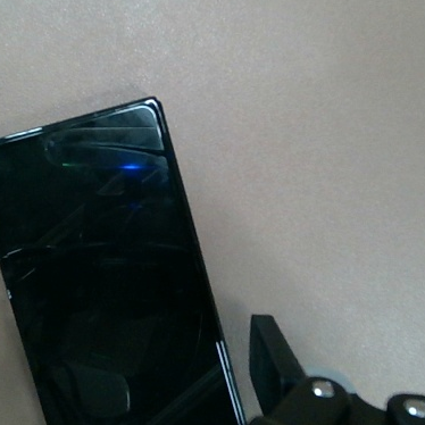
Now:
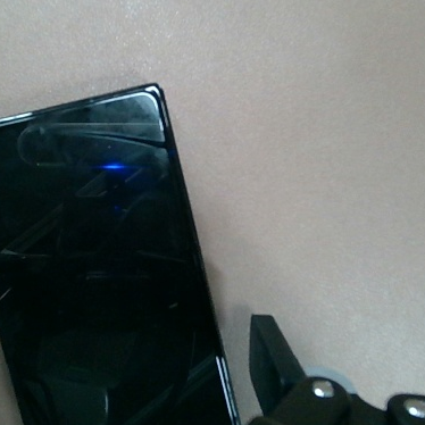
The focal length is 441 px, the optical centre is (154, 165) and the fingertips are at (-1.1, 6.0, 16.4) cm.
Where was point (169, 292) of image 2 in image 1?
[172, 288]
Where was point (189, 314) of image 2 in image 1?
[193, 306]
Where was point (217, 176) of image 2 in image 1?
[215, 180]
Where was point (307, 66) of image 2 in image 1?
[296, 75]
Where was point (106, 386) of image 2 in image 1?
[123, 373]
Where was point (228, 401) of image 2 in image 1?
[231, 389]
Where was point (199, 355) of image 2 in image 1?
[204, 345]
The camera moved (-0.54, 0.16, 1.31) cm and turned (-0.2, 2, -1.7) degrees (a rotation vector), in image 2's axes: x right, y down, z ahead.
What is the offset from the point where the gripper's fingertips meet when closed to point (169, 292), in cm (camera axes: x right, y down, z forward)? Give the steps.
Same point in image 1: (172, 288)
Lens distortion: small
With the camera's turn undone = (172, 288) rotated by (0.2, -2, 1.7) degrees = (153, 287)
Parallax in x = 153 - 169 = -16 px
Pixels from centre = 153 - 154 = -1 px
Depth = (focal length * move right - pixels from centre * move ahead) / parallax = (441 * (-0.54) - (-1) * 1.31) / (-16) = (-238.14 - (-1.31)) / (-16) = -236.83 / (-16) = 14.8 cm
Right of the camera = (x - centre x) * depth / focal length = (169 - 154) * 14.8 / 441 = 0.5 cm
Down from the camera = (y - centre y) * depth / focal length = (292 - 165) * 14.8 / 441 = 4.3 cm
Offset = (right, down, depth) - fingertips = (0.5, 4.3, 14.8) - (-1.1, 6.0, 16.4) = (1.6, -1.7, -1.6) cm
Would closing now pinch that exact spot? no
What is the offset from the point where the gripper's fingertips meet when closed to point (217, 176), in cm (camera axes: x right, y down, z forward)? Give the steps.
Same point in image 1: (215, 180)
Lens distortion: small
With the camera's turn undone = (215, 180) rotated by (0.2, -2, 1.7) degrees = (199, 180)
Parallax in x = 199 - 217 = -18 px
Pixels from centre = 199 - 154 = 45 px
Depth = (focal length * move right - pixels from centre * move ahead) / parallax = (441 * (-0.54) - 45 * 1.31) / (-18) = (-238.14 - 58.95) / (-18) = -297.09 / (-18) = 16.5 cm
Right of the camera = (x - centre x) * depth / focal length = (217 - 154) * 16.5 / 441 = 2.4 cm
Down from the camera = (y - centre y) * depth / focal length = (176 - 165) * 16.5 / 441 = 0.4 cm
Offset = (right, down, depth) - fingertips = (2.4, 0.4, 16.5) - (-1.1, 6.0, 16.4) = (3.5, -5.6, 0.1) cm
Would closing now pinch that exact spot? no
